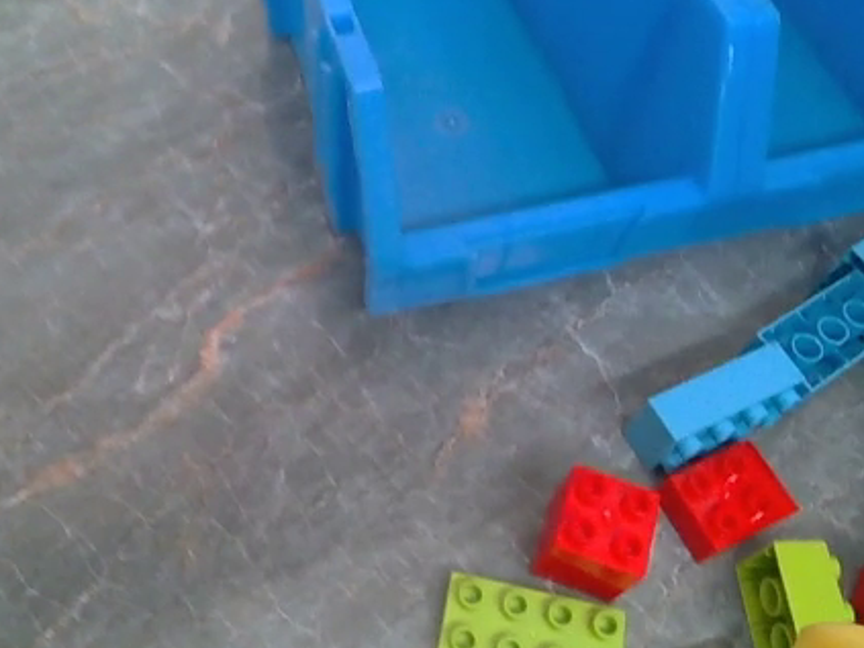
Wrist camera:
(1) With 12 o'clock as straight ahead, which is closer to the direction of the long blue brick at (742, 395) for a viewer at the camera looking where it looks: 3 o'clock or 9 o'clock?
Solution: 3 o'clock.
(2) If this photo were printed on thin paper and held up to a light, would the long blue brick at (742, 395) look to the right or left of the green brick at (505, 630) when seen from the front?
Solution: Right.
(3) Working up from the photo's lower edge, would the green brick at (505, 630) be met sooner than the long blue brick at (742, 395)?
Solution: Yes.
(4) Would the left-right distance between the green brick at (505, 630) and the yellow-green lego at (791, 593) start shrinking if the green brick at (505, 630) rolled toward the right of the picture?
Solution: Yes.
